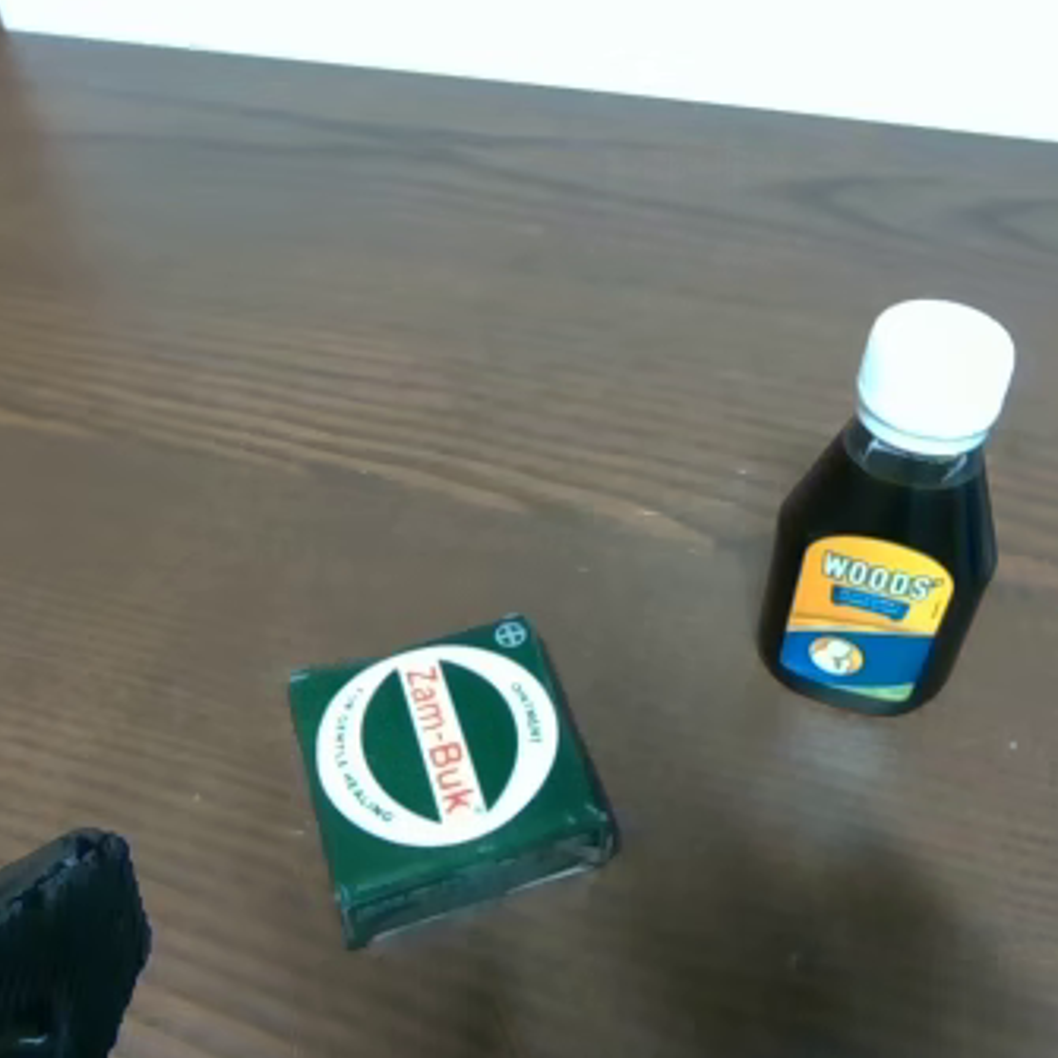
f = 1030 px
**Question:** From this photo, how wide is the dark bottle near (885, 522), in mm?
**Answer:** 46 mm.

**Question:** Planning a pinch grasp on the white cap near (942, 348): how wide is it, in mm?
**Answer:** 30 mm.

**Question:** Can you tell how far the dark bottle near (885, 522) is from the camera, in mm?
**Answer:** 236 mm.

